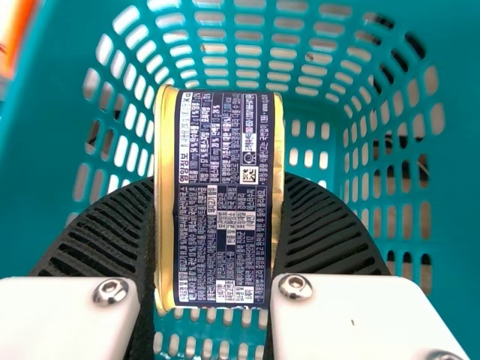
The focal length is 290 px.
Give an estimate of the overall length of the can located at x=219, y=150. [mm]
Approximately 81 mm
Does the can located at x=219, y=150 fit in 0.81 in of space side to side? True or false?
False
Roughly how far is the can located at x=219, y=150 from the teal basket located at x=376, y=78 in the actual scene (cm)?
Approximately 22.5 cm
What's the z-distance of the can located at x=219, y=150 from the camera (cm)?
Approximately 10.8 cm
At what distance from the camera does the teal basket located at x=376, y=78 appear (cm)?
Approximately 26.9 cm
